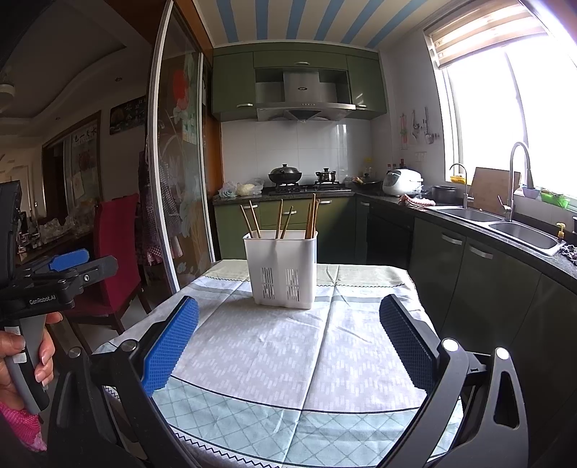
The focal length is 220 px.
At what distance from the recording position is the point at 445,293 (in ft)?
2.735

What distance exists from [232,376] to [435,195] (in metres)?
1.610

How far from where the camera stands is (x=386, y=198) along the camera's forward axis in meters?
1.476

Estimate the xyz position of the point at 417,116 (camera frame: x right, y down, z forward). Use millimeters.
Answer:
(1169, -1090, 1515)

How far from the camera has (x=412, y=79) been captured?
140.3 centimetres

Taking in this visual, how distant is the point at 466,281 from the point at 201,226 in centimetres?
167.8

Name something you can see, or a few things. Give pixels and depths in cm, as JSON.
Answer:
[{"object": "pale patterned cloth", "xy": [289, 360], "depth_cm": 31.6}]

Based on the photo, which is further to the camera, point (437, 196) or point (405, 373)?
point (437, 196)

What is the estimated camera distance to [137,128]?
205.1 cm

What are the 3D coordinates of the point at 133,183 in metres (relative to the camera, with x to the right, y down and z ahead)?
(-1.934, -0.685, 2.277)

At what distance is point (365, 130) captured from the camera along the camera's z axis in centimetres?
228.3

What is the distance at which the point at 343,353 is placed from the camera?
32.0cm

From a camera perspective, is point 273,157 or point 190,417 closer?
point 190,417

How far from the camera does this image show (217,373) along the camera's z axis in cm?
28.7

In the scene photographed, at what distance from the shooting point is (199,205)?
61.79 inches

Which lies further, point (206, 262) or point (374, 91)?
point (374, 91)

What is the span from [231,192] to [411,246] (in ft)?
5.284

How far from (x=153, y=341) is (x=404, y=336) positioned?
0.359 ft
